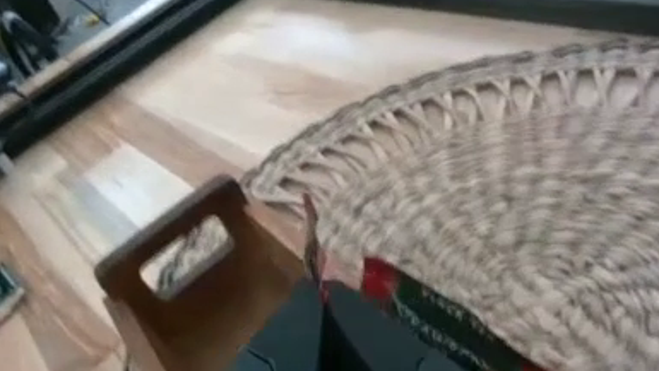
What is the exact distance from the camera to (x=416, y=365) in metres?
0.071

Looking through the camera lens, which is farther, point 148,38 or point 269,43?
point 148,38

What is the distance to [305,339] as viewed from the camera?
0.258 feet

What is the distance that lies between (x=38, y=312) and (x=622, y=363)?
0.961ft

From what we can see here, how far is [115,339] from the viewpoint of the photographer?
27.6 cm

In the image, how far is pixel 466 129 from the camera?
0.311m

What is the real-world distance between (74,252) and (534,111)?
0.287 meters

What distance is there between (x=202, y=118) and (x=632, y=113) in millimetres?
278

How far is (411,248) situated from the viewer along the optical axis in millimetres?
260

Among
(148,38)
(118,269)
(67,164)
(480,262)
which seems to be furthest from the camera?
(148,38)

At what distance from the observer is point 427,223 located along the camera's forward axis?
26.9 centimetres

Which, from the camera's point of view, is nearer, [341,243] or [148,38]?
[341,243]

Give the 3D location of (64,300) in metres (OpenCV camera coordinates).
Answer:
(-0.157, 0.068, 0.310)

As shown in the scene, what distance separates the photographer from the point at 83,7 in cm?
360.4

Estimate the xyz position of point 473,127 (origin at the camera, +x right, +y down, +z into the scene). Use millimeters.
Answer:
(76, -31, 311)

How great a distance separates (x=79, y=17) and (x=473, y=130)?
3.818m

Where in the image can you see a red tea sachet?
(445,341)

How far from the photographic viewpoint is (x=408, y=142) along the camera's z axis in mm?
319
